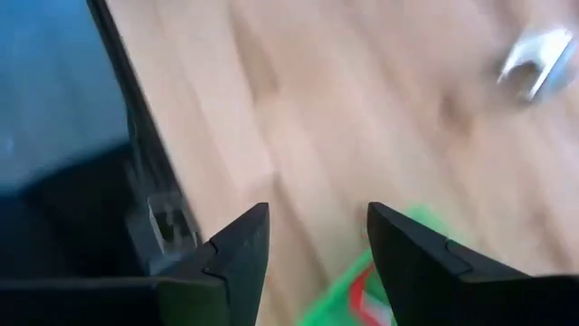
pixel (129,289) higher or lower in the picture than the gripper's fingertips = Lower.
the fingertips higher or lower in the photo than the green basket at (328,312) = Higher.
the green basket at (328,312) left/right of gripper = Right.
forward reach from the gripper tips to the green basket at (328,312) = 91mm.
